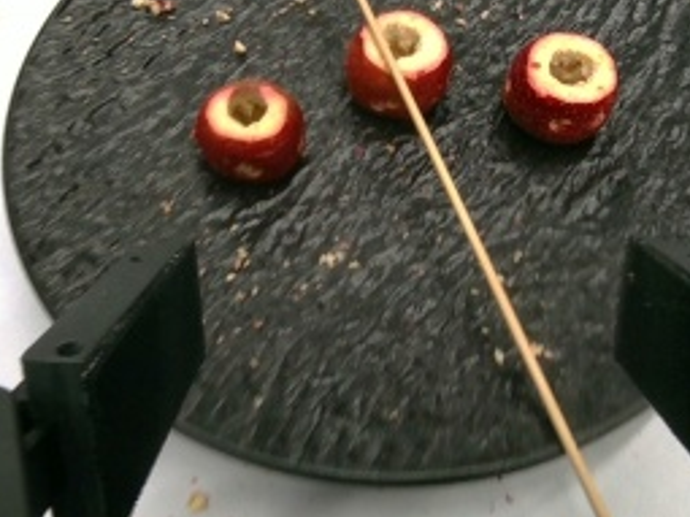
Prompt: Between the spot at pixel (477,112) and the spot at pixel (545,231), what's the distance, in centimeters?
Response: 4.5 centimeters

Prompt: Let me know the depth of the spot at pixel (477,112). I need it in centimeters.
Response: 17.9 centimeters

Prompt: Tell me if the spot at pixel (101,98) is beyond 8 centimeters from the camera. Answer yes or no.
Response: yes

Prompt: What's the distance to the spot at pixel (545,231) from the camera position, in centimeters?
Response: 15.9 centimeters

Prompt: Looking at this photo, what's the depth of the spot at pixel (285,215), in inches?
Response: 6.4 inches

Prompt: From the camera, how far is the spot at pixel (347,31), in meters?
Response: 0.191 meters

